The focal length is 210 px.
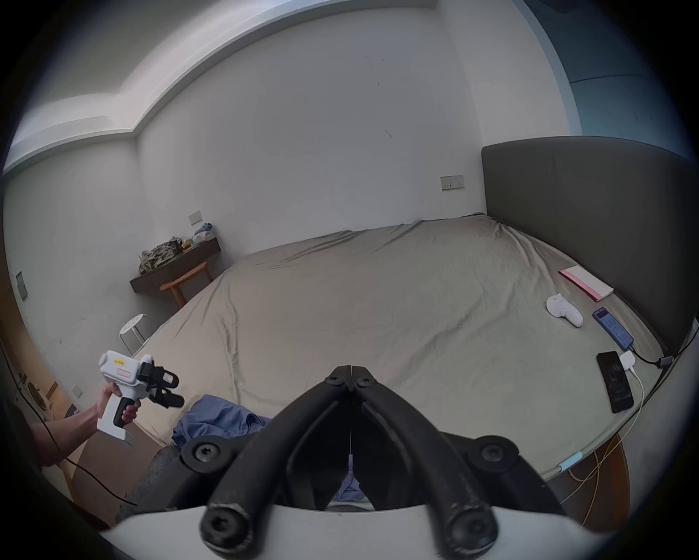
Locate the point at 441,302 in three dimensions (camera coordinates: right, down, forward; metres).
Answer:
(0.268, 0.064, 0.561)

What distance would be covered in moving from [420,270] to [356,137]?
104.9 centimetres

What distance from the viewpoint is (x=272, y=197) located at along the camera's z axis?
56.79 inches

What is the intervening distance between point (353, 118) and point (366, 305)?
1268mm

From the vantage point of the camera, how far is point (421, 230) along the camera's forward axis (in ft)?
3.971

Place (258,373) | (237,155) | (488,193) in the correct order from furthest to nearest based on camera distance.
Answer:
(237,155) → (488,193) → (258,373)

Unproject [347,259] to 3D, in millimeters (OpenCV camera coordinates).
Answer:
(-11, -103, 1019)

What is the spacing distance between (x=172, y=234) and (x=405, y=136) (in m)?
2.412

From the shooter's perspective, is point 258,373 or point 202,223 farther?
point 202,223

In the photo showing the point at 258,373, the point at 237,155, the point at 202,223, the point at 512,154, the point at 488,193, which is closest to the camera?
the point at 258,373

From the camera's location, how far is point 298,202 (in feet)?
4.737

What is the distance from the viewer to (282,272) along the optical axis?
1.069 meters

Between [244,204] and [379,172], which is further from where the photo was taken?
[244,204]

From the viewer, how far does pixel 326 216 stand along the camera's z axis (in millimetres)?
1477

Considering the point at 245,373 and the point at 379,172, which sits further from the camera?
the point at 379,172

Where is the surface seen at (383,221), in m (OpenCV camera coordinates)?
(0.244, -0.429, 1.446)

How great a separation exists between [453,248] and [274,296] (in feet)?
2.712

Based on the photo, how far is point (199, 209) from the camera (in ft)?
5.005

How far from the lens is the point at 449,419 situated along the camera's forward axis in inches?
10.81

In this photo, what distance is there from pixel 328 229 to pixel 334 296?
3.000 ft

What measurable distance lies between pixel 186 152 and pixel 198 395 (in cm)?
203.6

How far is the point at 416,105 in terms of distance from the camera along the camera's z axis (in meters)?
1.025

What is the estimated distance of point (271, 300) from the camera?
809 mm
